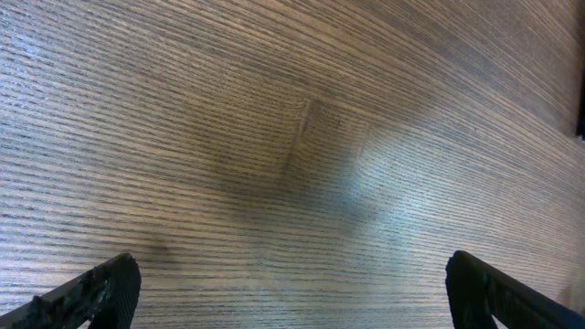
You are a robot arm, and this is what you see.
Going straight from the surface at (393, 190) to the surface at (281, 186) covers 6.9 centimeters.
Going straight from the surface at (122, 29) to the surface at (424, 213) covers 17.8 centimeters.
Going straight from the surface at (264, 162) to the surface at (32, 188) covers 8.2 centimeters.
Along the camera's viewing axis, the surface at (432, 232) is 18.9 centimeters out.
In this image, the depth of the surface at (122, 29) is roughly 10.1 centimeters.
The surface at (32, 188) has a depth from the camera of 9.8 centimeters.
